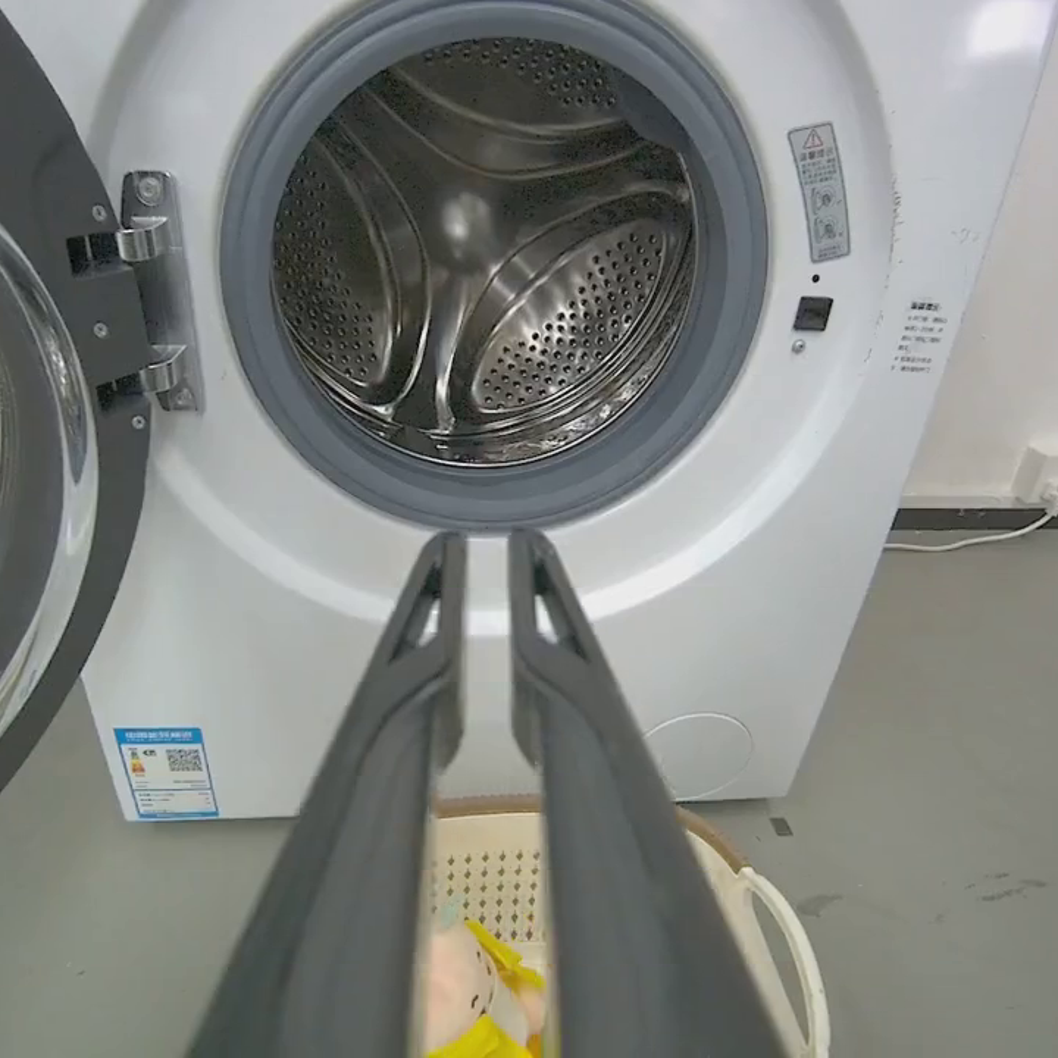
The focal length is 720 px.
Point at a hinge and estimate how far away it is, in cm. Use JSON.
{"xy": [149, 193], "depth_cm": 39.5}
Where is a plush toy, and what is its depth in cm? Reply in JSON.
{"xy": [482, 994], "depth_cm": 40.3}
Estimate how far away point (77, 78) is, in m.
0.354
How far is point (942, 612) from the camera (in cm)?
100.2
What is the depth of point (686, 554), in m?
0.538
